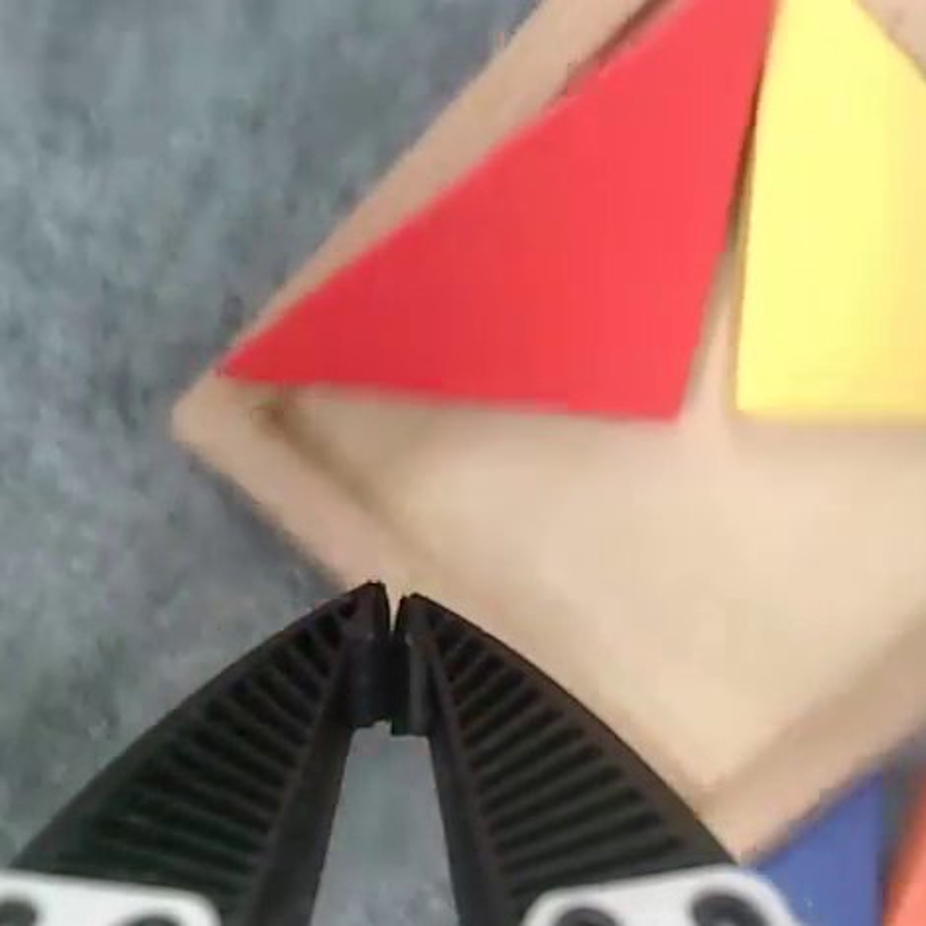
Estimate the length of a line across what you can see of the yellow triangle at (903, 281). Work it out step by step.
Physical size: about 5.1 cm
Endpoints: (903, 52), (903, 420)
Size in pixels = 420 - 52 = 368 px
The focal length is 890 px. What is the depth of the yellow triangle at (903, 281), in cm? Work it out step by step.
Depth = focal length * physical size / size in pixels = 890 * 5.1 / 368 = 12.3 cm
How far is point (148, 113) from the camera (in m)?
0.136
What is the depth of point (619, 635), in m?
0.150
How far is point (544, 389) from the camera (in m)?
0.134
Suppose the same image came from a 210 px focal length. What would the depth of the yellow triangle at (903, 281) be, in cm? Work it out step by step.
Depth = focal length * physical size / size in pixels = 210 * 5.1 / 368 = 2.9 cm
